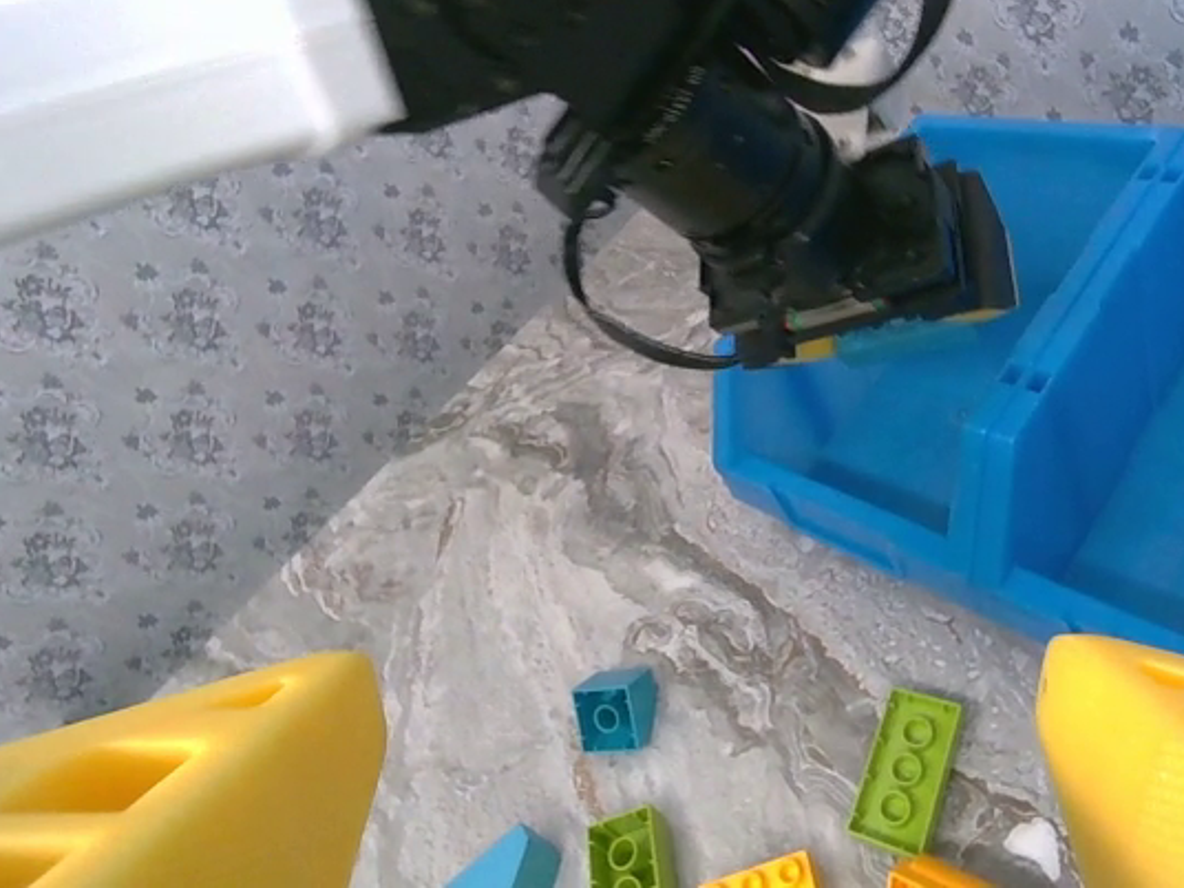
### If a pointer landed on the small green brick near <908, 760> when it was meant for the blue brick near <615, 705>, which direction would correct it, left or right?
Left.

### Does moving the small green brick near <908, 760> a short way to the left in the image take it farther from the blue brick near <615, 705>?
No.

